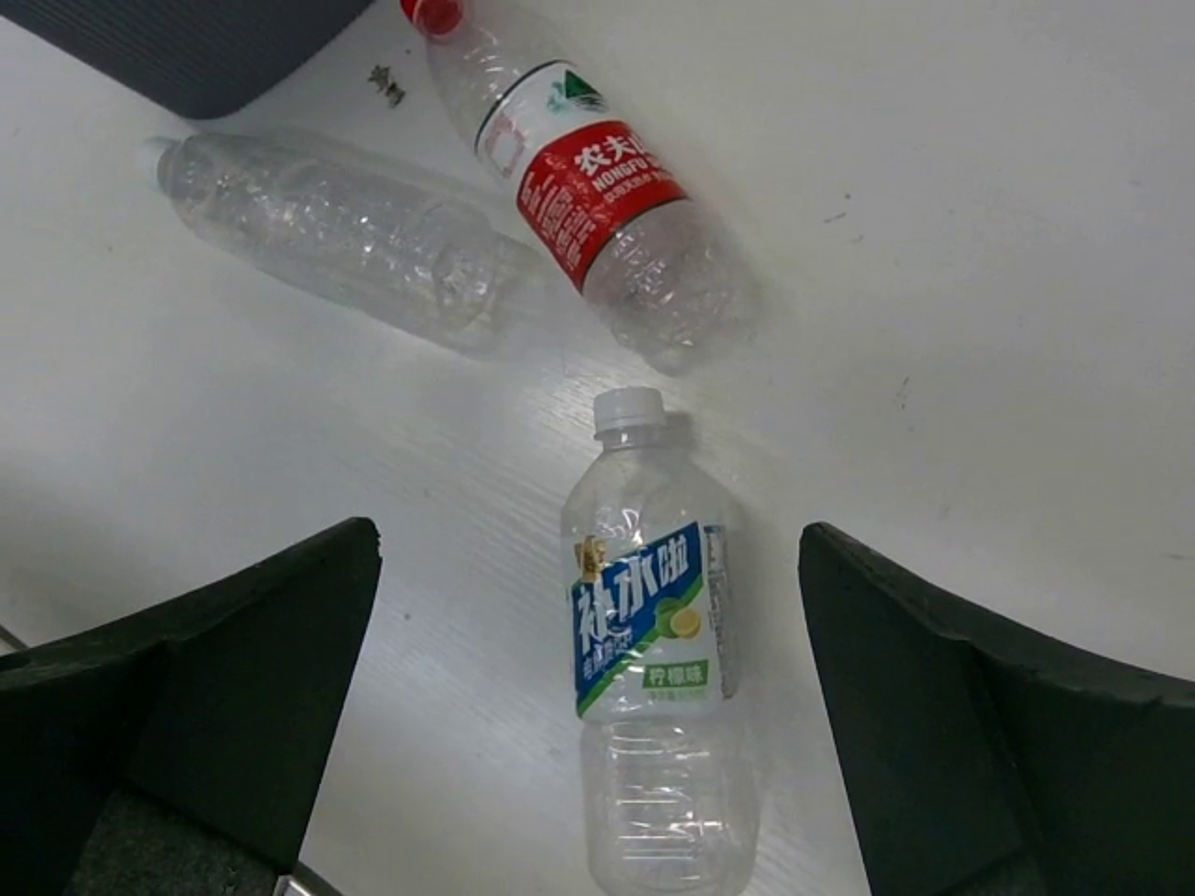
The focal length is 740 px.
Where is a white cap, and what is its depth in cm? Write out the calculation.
Position in the image: (637, 406)
Endpoints: (595, 413), (661, 403)
Apparent size = √((661 − 595)² + (413 − 403)²) = 67 px
Real size ≈ 2.9 cm
Distance = focal length × real size / apparent size = 740 × 2.9 / 67 = 32.0 cm
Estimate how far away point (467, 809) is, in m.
0.349
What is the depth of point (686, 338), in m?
0.344
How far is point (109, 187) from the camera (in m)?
0.452
